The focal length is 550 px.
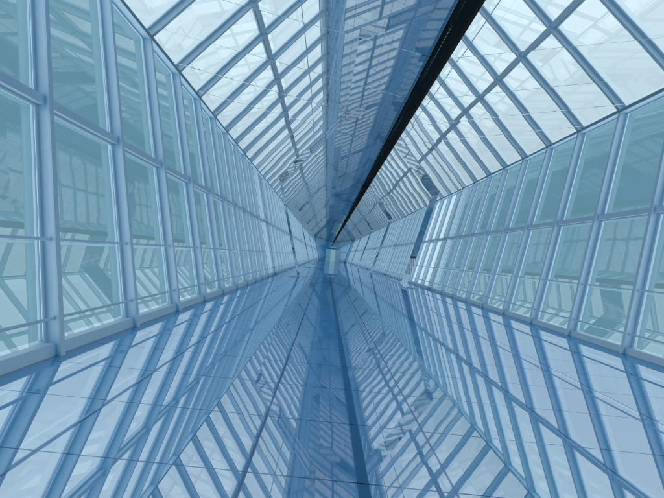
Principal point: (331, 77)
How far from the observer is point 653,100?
35.0ft

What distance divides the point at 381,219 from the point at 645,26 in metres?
38.8

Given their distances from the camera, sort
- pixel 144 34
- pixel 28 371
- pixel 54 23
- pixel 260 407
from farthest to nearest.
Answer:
pixel 54 23
pixel 144 34
pixel 28 371
pixel 260 407

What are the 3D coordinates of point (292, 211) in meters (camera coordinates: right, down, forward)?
(-3.12, 10.60, 43.69)

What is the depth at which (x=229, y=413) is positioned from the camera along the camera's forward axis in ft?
11.6

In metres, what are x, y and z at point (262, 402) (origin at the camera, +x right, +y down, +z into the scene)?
(-0.48, 2.28, 3.85)

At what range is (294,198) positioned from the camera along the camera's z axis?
3477 centimetres

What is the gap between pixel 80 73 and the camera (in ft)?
118

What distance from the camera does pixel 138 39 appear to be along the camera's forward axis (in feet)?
118

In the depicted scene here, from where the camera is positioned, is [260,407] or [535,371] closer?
[260,407]

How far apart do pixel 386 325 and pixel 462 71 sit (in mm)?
4583

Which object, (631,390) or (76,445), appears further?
(631,390)

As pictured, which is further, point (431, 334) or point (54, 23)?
point (54, 23)

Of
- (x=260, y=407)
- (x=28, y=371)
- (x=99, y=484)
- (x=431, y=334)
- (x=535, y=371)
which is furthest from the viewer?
(x=431, y=334)

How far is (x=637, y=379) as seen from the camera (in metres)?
6.25

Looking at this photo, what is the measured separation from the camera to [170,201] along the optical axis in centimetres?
2368

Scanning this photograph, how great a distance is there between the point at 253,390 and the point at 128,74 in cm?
3213

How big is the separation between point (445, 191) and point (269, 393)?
73.0 feet

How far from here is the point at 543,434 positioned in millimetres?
3708

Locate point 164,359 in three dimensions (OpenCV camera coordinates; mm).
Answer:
(-1506, 2531, 4934)

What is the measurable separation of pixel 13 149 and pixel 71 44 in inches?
311

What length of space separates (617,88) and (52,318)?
9092 millimetres

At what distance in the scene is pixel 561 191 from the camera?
32.2 metres
